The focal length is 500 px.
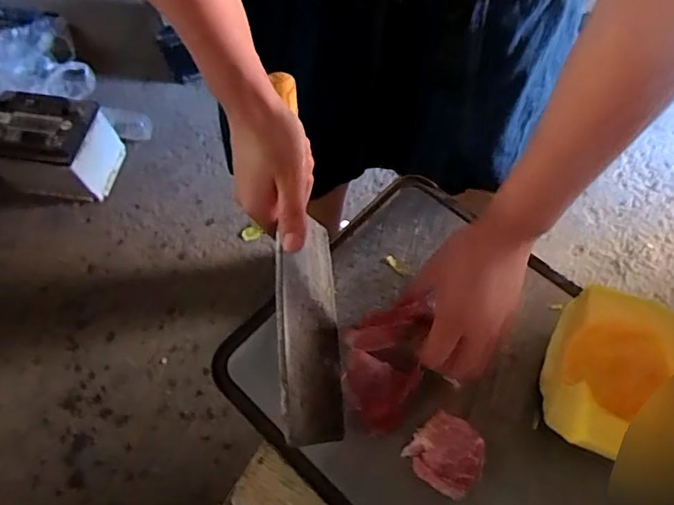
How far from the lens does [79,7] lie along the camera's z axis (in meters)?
1.55

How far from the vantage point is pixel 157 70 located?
1568mm

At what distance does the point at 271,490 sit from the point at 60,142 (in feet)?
3.07

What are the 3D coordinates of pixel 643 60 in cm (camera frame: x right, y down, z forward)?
(17.3, -10.8, 28.0)

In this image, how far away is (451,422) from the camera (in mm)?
412

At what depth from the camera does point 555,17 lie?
0.53 meters

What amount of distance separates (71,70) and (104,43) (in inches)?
12.41

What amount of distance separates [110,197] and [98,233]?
4.11 inches

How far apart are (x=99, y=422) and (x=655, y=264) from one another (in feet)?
3.90

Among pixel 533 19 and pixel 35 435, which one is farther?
pixel 35 435

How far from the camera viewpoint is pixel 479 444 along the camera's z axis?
402 mm

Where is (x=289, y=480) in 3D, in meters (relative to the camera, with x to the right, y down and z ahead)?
(-0.040, 0.190, 0.415)

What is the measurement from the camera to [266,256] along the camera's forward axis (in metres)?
1.11

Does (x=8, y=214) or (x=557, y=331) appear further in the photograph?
(x=8, y=214)

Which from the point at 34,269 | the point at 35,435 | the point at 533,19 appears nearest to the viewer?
the point at 533,19

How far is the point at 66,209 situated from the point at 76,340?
0.34 meters

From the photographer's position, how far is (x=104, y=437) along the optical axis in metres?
0.94

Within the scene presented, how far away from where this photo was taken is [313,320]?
16.08 inches

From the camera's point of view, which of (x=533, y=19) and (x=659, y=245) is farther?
(x=659, y=245)

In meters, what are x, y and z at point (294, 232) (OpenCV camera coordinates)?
(-0.031, -0.015, 0.367)

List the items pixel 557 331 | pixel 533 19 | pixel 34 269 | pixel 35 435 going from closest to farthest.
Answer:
pixel 557 331 → pixel 533 19 → pixel 35 435 → pixel 34 269

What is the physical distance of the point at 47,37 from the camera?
1399 millimetres

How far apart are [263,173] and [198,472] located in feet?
2.40
